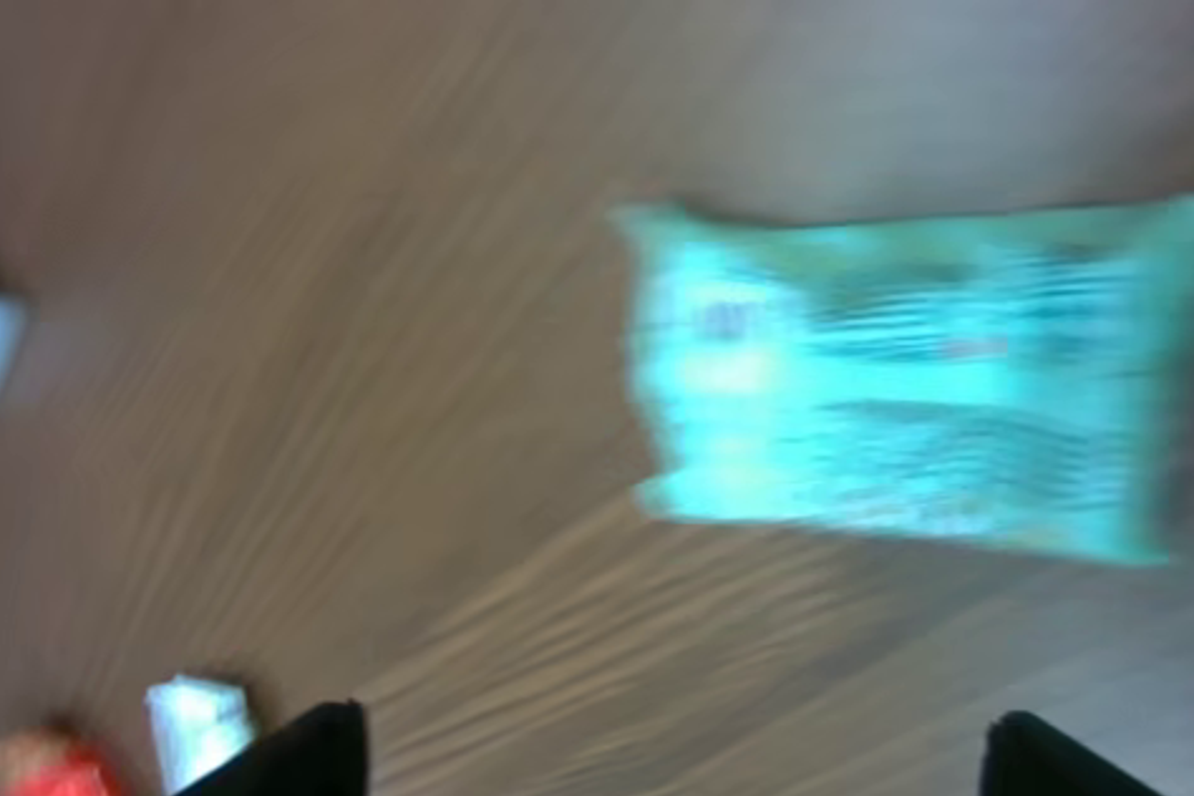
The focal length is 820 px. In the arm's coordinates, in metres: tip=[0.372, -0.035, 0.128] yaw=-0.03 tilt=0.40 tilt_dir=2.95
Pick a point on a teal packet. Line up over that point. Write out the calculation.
Teal packet: at (918, 376)
Where the gripper would land: (884, 411)
Offset right in the image ≈ 0.008 m
Offset up in the image ≈ 0.010 m
Image right, in the arm's axes = (cos(yaw), sin(yaw)) = (cos(-0.03), sin(-0.03)) = (1.000, -0.030)
Image up, in the arm's axes = (-sin(yaw), cos(yaw)) = (0.030, 1.000)
Move = offset right × image right + offset up × image up = 0.008 × (1.000, -0.030) + 0.010 × (0.030, 1.000) = (0.008, 0.010) m
New position = tip + move = (0.372, -0.035) + (0.008, 0.010) = (0.380, -0.025) m
Length of the move = √(0.008² + 0.010²) = 0.013 m
Lined up before moving (within 0.02 m)? 0.013 < 0.02, so yes
